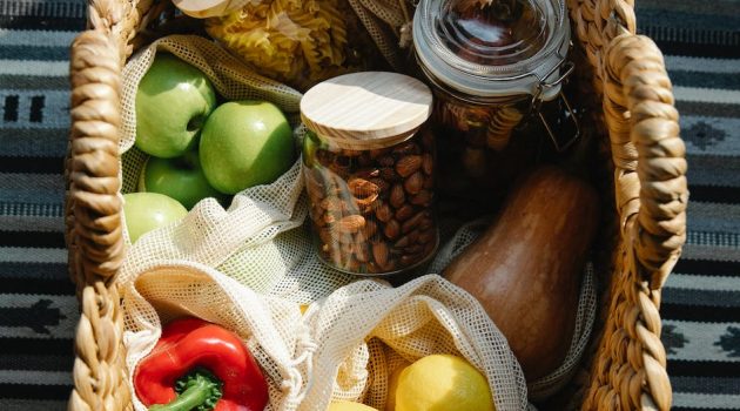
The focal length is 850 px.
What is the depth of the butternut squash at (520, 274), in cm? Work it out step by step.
Opposite edges: (596, 192), (489, 318)
Actual span ≈ 15.7 cm
Span in pixels = √((596 − 489)² + (318 − 192)²) = 165 px
Depth = focal length × actual span ÷ span in pixels = 850 × 15.7 ÷ 165 = 80.9 cm
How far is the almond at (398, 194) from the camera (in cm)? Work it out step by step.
Opposite edges: (397, 184), (397, 208)
Actual span ≈ 2.2 cm
Span in pixels = 208 − 184 = 24 px
Depth = focal length × actual span ÷ span in pixels = 850 × 2.2 ÷ 24 = 77.9 cm
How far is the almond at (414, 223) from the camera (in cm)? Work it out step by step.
Opposite edges: (402, 231), (426, 215)
Actual span ≈ 2.7 cm
Span in pixels = √((426 − 402)² + (231 − 215)²) = 29 px
Depth = focal length × actual span ÷ span in pixels = 850 × 2.7 ÷ 29 = 79.1 cm
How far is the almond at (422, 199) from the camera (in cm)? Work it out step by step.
Opposite edges: (410, 199), (432, 199)
Actual span ≈ 2.0 cm
Span in pixels = 432 − 410 = 22 px
Depth = focal length × actual span ÷ span in pixels = 850 × 2.0 ÷ 22 = 77.3 cm
